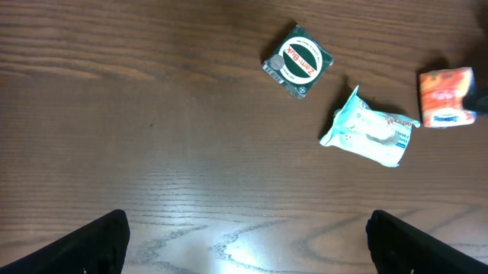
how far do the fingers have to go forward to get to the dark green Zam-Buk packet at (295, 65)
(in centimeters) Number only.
23.4
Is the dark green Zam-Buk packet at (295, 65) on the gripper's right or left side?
right
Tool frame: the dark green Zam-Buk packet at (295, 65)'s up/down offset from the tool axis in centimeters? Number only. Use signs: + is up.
1.9
